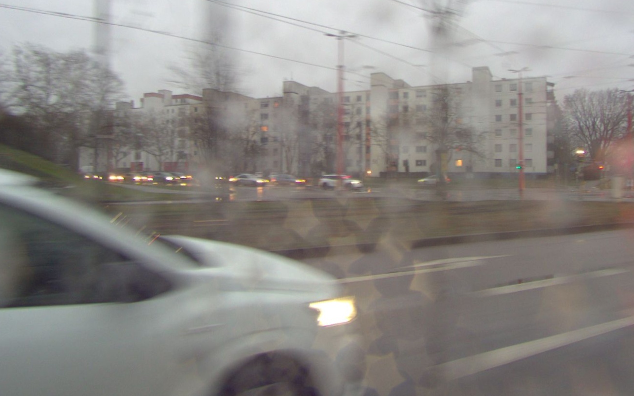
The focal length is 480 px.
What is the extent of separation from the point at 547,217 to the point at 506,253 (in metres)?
5.64

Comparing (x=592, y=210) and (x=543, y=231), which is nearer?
(x=543, y=231)

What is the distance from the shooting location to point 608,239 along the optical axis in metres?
10.8

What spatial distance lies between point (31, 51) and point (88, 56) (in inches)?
1279

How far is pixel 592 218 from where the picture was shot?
43.5ft

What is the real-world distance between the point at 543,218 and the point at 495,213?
58.5 inches

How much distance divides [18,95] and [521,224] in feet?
245

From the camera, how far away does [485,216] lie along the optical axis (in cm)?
1344

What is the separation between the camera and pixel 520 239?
10.8 meters

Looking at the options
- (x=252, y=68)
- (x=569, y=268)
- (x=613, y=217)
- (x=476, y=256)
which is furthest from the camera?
(x=252, y=68)

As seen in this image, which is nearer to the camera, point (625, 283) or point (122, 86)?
point (625, 283)

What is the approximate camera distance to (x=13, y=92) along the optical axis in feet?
218

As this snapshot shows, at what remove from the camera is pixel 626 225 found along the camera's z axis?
13.3 m

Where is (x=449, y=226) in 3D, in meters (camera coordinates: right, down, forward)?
(2.96, 0.61, 10.90)

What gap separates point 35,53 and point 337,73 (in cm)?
5632

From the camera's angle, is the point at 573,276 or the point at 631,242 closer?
the point at 573,276

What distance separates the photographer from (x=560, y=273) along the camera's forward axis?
7.15 metres

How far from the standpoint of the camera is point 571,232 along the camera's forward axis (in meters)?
12.1

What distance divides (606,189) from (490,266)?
76.2 feet

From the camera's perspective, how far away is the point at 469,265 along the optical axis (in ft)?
25.1

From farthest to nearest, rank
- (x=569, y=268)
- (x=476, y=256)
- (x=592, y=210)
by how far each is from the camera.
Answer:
(x=592, y=210), (x=476, y=256), (x=569, y=268)

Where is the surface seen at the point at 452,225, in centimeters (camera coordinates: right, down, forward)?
(309, 60, 1113)

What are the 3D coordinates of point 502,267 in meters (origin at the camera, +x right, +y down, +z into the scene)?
(2.91, 1.04, 7.72)
